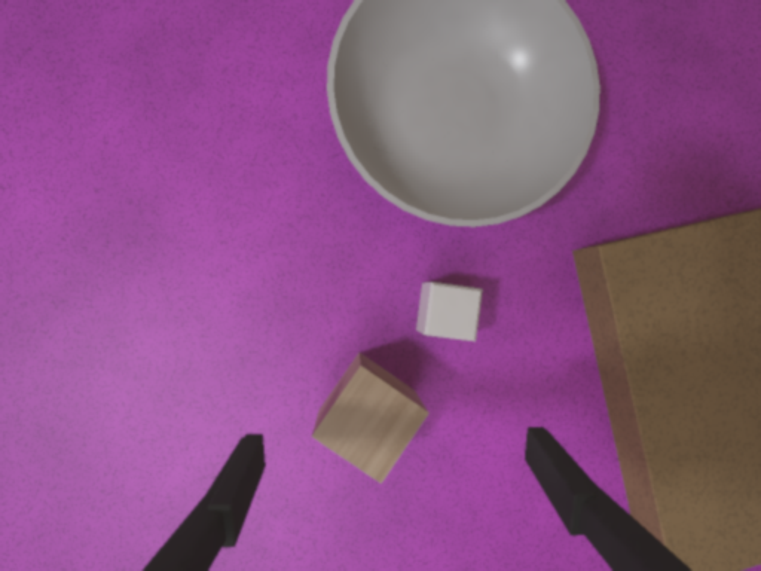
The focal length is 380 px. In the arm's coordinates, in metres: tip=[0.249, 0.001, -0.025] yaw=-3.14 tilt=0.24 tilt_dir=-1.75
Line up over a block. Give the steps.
Block: pixel (369, 418)
Where the gripper would land: (390, 424)
Offset right in the image ≈ -0.009 m
Offset up in the image ≈ 0.003 m
Image right, in the arm's axes = (cos(yaw), sin(yaw)) = (cos(-3.14), sin(-3.14)) = (-1.000, -0.002)
Image up, in the arm's axes = (-sin(yaw), cos(yaw)) = (0.002, -1.000)
Move = offset right × image right + offset up × image up = -0.009 × (-1.000, -0.002) + 0.003 × (0.002, -1.000) = (0.009, -0.003) m
Target = tip + move = (0.249, 0.001) + (0.009, -0.003) = (0.258, -0.002) m
Length of the move = √(0.009² + (-0.003)²) = 0.009 m
Lined up before moving (within 0.02 m)? 0.009 < 0.02, so yes
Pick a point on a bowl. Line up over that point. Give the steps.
Bowl: pixel (464, 103)
Where the gripper would land: (390, 424)
Offset right in the image ≈ 0.047 m
Offset up in the image ≈ 0.165 m
Image right, in the arm's axes = (cos(yaw), sin(yaw)) = (cos(-3.14), sin(-3.14)) = (-1.000, -0.002)
Image up, in the arm's axes = (-sin(yaw), cos(yaw)) = (0.002, -1.000)
Move = offset right × image right + offset up × image up = 0.047 × (-1.000, -0.002) + 0.165 × (0.002, -1.000) = (-0.047, -0.165) m
Target = tip + move = (0.249, 0.001) + (-0.047, -0.165) = (0.202, -0.164) m
Length of the move = √((-0.047)² + (-0.165)²) = 0.172 m
Lined up before moving (within 0.02 m)? 0.172 ≥ 0.02, so no
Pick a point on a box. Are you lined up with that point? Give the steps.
Box: pixel (684, 381)
Where the gripper would land: (390, 424)
Offset right in the image ≈ 0.156 m
Offset up in the image ≈ 0.012 m
Image right, in the arm's axes = (cos(yaw), sin(yaw)) = (cos(-3.14), sin(-3.14)) = (-1.000, -0.002)
Image up, in the arm's axes = (-sin(yaw), cos(yaw)) = (0.002, -1.000)
Move = offset right × image right + offset up × image up = 0.156 × (-1.000, -0.002) + 0.012 × (0.002, -1.000) = (-0.156, -0.012) m
Target = tip + move = (0.249, 0.001) + (-0.156, -0.012) = (0.093, -0.011) m
Length of the move = √((-0.156)² + (-0.012)²) = 0.156 m
Lined up (within 0.02 m)? 0.156 ≥ 0.02, so no
